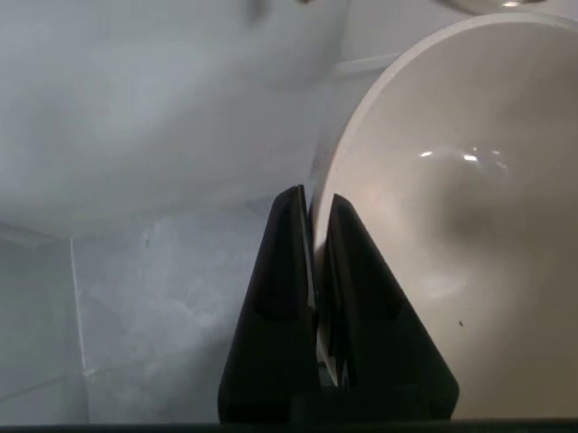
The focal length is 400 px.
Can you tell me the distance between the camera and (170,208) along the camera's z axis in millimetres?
572

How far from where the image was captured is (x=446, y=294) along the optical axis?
158mm

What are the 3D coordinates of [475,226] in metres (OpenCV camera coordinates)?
(0.076, 0.004, 0.162)

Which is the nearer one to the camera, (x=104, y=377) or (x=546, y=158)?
(x=546, y=158)

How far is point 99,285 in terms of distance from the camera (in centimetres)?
67.5

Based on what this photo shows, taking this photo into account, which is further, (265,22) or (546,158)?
(265,22)

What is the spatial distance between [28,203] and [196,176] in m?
0.18

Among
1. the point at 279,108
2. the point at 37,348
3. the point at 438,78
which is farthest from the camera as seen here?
the point at 37,348

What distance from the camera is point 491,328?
15.2 cm

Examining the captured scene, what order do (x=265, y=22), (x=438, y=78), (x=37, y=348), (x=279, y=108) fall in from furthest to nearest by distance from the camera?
(x=37, y=348)
(x=279, y=108)
(x=265, y=22)
(x=438, y=78)

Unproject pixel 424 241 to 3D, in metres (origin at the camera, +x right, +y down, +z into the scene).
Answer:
(0.055, 0.010, 0.159)

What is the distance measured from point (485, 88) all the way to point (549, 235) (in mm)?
66

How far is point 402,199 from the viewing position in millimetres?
155

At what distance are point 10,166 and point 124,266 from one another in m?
0.38

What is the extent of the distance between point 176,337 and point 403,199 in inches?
24.29

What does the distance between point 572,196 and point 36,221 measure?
1.784ft

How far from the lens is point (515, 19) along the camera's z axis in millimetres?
115

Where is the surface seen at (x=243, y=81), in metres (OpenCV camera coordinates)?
(-0.033, -0.098, 0.283)

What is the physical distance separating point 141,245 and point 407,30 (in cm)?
54.8

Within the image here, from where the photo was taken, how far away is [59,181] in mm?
382

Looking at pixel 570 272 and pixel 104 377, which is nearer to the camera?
pixel 570 272

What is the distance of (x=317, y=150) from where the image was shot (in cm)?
48.1

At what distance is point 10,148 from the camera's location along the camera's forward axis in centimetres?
29.8
